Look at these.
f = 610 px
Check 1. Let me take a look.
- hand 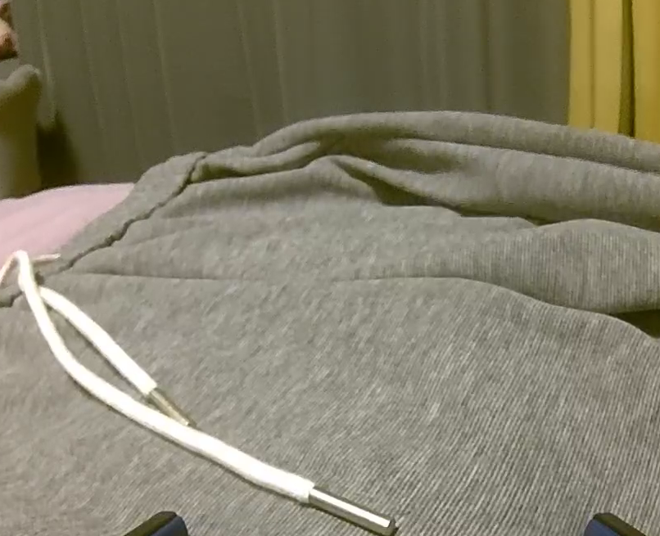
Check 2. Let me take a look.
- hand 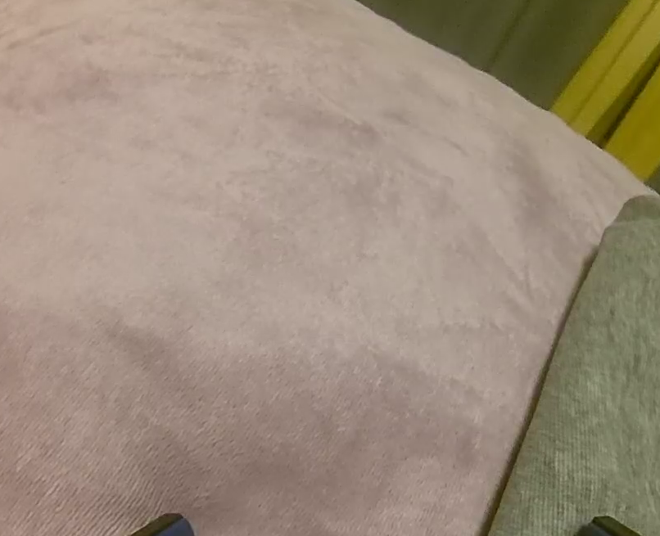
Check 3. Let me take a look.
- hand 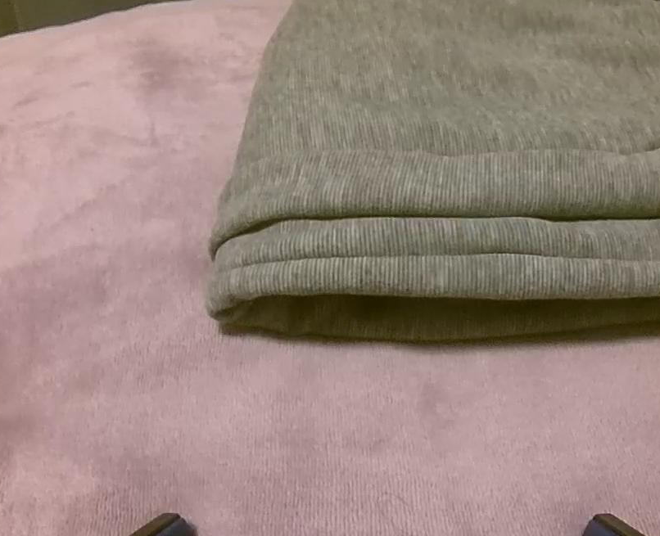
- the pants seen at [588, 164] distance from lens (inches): 6.8
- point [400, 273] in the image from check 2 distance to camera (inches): 8.7
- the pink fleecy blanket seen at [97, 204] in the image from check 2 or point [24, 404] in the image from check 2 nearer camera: point [24, 404] in the image from check 2
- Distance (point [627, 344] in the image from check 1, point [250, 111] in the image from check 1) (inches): 39.2
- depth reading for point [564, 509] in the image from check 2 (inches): 5.6
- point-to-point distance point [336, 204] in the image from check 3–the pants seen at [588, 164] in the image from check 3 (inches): 3.1
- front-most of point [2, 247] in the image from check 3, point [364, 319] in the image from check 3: point [364, 319] in the image from check 3
